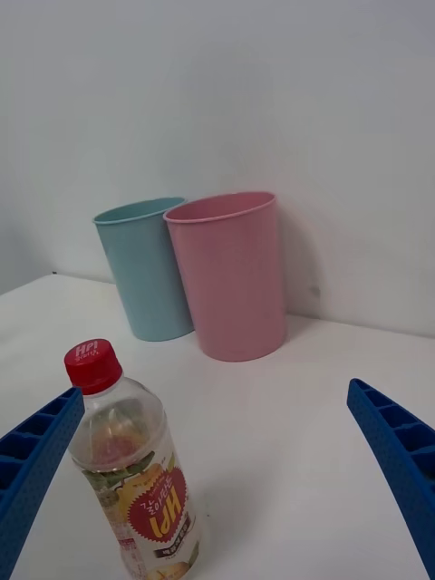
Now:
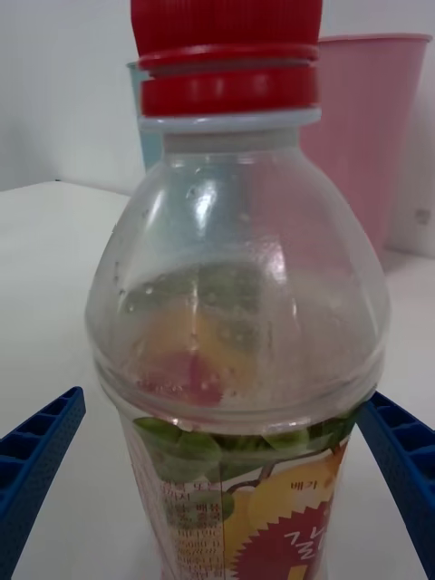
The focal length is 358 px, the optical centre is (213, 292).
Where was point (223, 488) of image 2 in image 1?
[112, 489]
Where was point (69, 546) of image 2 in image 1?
[78, 544]
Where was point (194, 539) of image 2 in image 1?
[110, 510]
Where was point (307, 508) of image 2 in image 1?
[143, 493]
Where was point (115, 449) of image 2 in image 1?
hidden
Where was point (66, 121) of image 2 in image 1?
[56, 230]
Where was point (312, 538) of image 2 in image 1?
[150, 505]
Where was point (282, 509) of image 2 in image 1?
[134, 495]
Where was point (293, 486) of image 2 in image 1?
[133, 486]
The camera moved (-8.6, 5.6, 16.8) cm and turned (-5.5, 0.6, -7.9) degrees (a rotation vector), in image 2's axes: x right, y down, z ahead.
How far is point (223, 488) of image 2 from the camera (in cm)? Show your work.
In image 1: (112, 489)
Lens distortion: small
Without the rotation = (112, 489) rotated by (5.5, -0.6, 7.9) degrees = (90, 432)
Disparity in x = 90 - 223 = -133 px
Pixels from centre = 90 - 213 = -123 px
Depth = (focal length * move right - pixels from centre * move ahead) / disparity = (358 * (-8.6) - (-123) * 16.8) / (-133) = (-3078.8 - (-2066.4)) / (-133) = -1012.4 / (-133) = 7.6 cm
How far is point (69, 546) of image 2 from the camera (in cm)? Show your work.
In image 1: (78, 544)
Lens distortion: too large to triangulate
Depth by eye ≈ 17.1 cm
